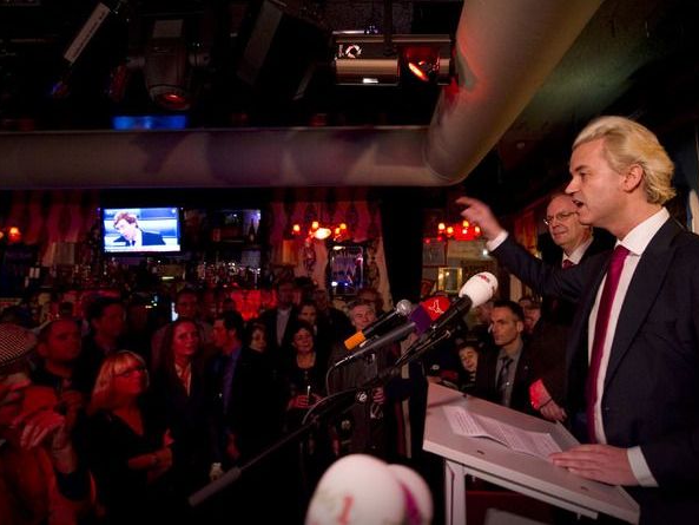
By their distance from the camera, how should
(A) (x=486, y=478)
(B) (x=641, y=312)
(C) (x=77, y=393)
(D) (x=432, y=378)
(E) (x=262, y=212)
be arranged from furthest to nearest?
1. (E) (x=262, y=212)
2. (D) (x=432, y=378)
3. (C) (x=77, y=393)
4. (B) (x=641, y=312)
5. (A) (x=486, y=478)

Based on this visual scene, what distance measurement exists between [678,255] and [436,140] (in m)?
2.88

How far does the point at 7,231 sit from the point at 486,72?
28.1ft

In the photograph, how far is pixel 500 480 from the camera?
961mm

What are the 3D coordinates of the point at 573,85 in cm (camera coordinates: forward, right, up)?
(428, 211, 167)

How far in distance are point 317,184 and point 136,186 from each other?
2089 millimetres

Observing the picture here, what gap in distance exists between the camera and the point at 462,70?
2691 millimetres

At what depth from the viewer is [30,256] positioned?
27.7 ft

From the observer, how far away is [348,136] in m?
4.82

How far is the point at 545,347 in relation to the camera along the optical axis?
109 inches

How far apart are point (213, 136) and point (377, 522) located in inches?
191

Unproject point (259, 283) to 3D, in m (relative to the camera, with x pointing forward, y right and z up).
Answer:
(8.51, -1.71, -0.40)

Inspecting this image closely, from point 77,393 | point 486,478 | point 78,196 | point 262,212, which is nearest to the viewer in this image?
point 486,478

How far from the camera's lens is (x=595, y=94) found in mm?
4422

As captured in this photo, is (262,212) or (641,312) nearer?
(641,312)

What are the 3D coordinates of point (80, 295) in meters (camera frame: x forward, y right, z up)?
(7.59, -4.60, -0.57)

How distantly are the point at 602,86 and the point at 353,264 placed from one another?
5.20 meters

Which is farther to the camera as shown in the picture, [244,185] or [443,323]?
[244,185]

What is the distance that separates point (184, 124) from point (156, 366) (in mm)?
2992

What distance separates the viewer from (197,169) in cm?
487

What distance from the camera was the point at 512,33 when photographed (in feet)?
6.64

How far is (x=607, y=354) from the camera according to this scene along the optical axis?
1.37m

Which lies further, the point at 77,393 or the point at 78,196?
the point at 78,196
